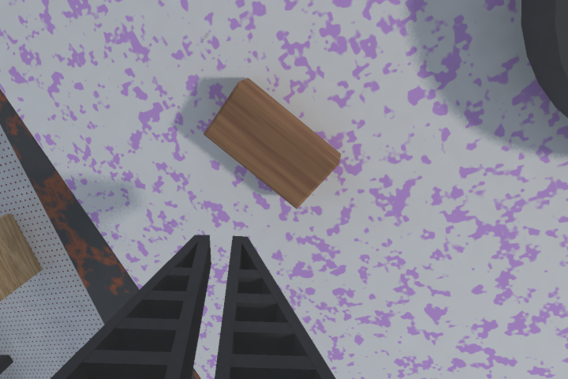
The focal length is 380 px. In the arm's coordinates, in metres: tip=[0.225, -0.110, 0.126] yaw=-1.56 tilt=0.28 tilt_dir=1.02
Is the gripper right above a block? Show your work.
Block: at (272, 143)
Going straight down, the gripper lands at: (257, 194)
Offset right in the image ~ 0.008 m
Offset up in the image ~ 0.028 m
Image right, in the arm's axes = (cos(yaw), sin(yaw)) = (cos(-1.56), sin(-1.56)) = (0.011, -1.000)
Image up, in the arm's axes = (-sin(yaw), cos(yaw)) = (1.000, 0.011)
Move = offset right * image right + offset up * image up = 0.008 * (0.011, -1.000) + 0.028 * (1.000, 0.011) = (0.028, -0.008) m
Goal = tip + move = (0.225, -0.110) + (0.028, -0.008) = (0.253, -0.118) m
Length of the move = sqrt(0.028**2 + (-0.008)**2) = 0.029 m
Lined up (within 0.02 m)? 0.029 >= 0.02, so no
